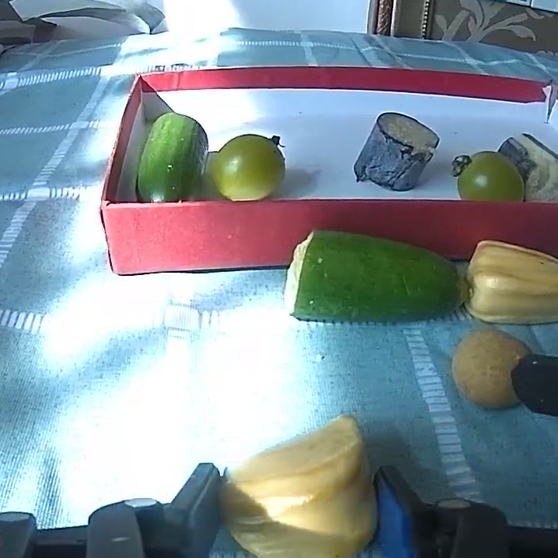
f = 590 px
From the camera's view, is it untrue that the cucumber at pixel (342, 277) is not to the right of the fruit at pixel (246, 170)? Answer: yes
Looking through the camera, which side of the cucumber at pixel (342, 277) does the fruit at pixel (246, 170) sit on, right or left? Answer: left
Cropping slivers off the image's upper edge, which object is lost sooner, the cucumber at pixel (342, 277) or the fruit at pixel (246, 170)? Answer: the fruit
